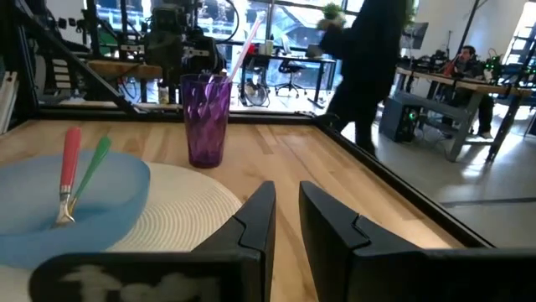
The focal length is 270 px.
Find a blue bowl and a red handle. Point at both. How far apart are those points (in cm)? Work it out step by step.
Blue bowl: at (23, 213), depth ≈ 30.7 cm
Red handle: at (73, 137), depth ≈ 30.7 cm
Gap in the image plane ≈ 10.4 cm
Depth gap = 30.7 - 30.7 = 0.0 cm
Distance = √(gap in the image plane² + depth gap²) = √(10.4² + 0.0²) = 10.4 cm
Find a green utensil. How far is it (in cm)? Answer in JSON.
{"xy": [103, 147], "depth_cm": 36.6}
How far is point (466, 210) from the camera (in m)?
2.108
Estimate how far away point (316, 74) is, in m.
4.913
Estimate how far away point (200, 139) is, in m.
0.476
